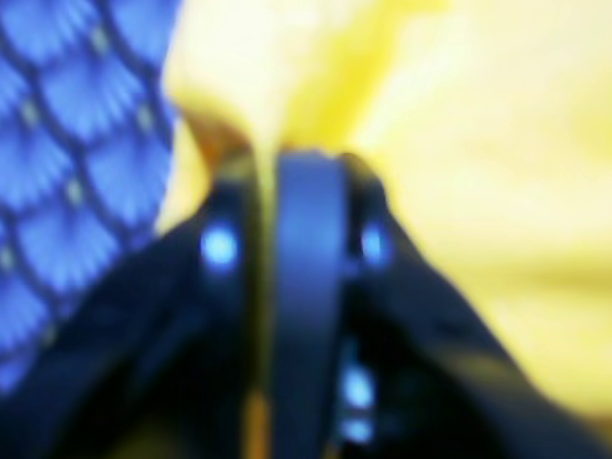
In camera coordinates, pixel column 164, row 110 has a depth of 0.196 metres.
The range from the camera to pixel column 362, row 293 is 0.094 metres.
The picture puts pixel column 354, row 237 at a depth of 0.100 metres.
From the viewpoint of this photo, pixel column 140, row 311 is 0.086 metres away.
